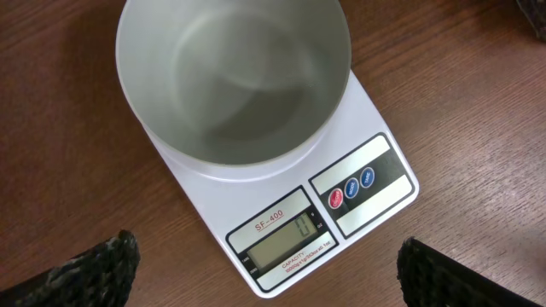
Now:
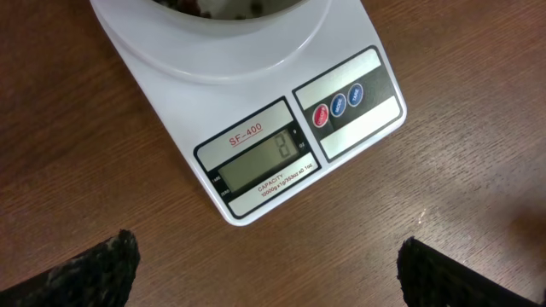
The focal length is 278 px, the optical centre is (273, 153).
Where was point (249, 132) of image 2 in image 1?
[272, 218]
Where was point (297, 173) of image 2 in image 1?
[316, 250]
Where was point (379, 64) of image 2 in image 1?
[388, 148]
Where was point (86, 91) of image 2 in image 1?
[139, 185]
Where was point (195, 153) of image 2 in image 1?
[227, 239]
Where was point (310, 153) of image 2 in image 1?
[327, 232]
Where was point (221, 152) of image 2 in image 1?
[248, 236]
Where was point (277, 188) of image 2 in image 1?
[299, 264]
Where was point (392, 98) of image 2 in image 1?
[403, 177]
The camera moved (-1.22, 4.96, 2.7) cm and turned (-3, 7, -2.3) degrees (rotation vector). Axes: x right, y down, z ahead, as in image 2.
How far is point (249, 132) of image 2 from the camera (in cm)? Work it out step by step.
Same point in image 1: (272, 218)
Lens distortion: small
With the camera's turn undone = (272, 218) rotated by (3, -7, 2.3) degrees = (236, 203)
Disparity in y = 203 − 132 = 71 px
Pixels from centre = 203 − 153 = 50 px
Depth = (focal length × move down − pixels from centre × move ahead) / disparity = (278 × 4.96 − 50 × 2.7) / 71 = (1378.88 − 135) / 71 = 1243.88 / 71 = 17.5 cm
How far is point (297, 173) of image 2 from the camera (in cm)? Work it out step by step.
Same point in image 1: (316, 250)
Lens distortion: small
With the camera's turn undone = (316, 250) rotated by (3, -7, 2.3) degrees = (278, 234)
Disparity in y = 234 − 173 = 61 px
Pixels from centre = 234 − 153 = 81 px
Depth = (focal length × move down − pixels from centre × move ahead) / disparity = (278 × 4.96 − 81 × 2.7) / 61 = (1378.88 − 218.7) / 61 = 1160.18 / 61 = 19.0 cm
